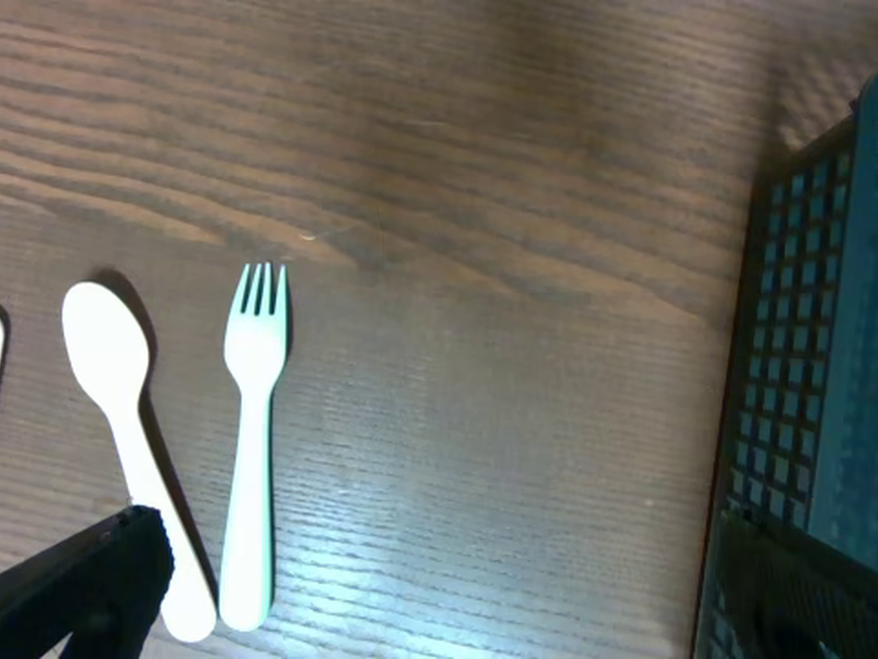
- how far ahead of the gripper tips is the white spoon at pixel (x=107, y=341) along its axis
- 6.1in
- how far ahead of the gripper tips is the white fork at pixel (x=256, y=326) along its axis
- 6.2in
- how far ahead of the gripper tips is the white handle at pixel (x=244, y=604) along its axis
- 4.2in
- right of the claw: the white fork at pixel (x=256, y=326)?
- nope
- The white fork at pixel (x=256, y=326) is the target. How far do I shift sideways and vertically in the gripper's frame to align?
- 3.0in left, 1.5in down
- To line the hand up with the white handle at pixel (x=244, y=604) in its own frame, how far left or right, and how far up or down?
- 3.3in left, 5.8in down
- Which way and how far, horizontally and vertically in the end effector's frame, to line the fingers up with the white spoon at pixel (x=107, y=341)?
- 5.6in left, 1.7in down
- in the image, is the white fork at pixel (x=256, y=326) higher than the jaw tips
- yep
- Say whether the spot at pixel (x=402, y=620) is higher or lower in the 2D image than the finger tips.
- lower
